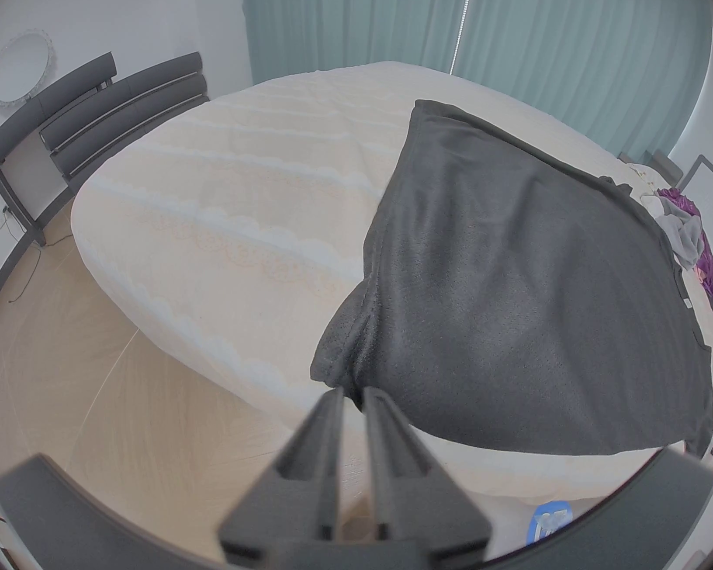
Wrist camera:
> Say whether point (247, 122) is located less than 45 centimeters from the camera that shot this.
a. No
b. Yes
b. Yes
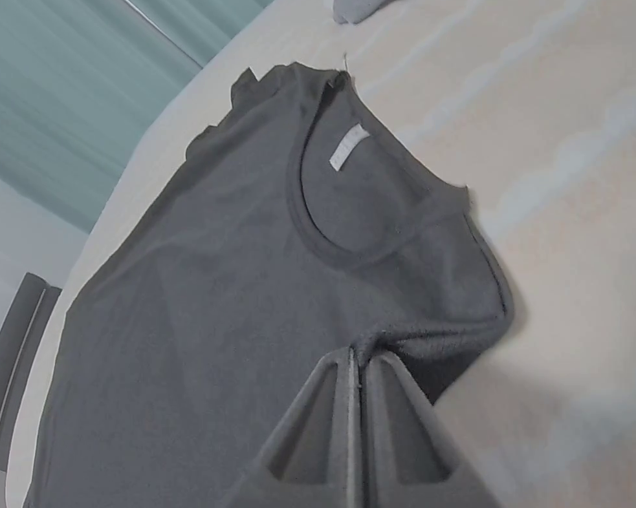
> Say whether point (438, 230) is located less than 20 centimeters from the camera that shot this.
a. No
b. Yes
b. Yes
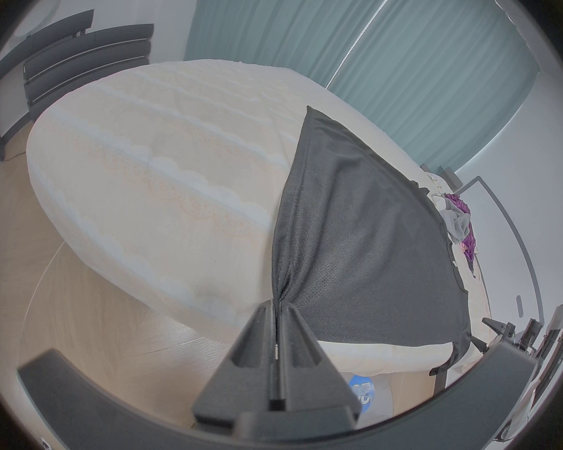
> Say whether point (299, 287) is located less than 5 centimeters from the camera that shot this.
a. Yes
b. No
b. No
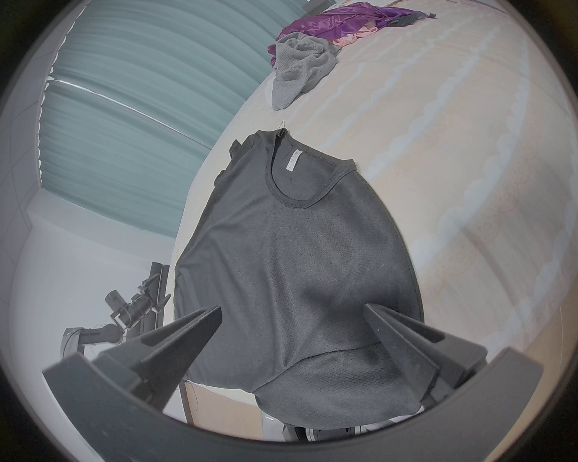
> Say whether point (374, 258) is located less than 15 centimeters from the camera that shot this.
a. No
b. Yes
b. Yes
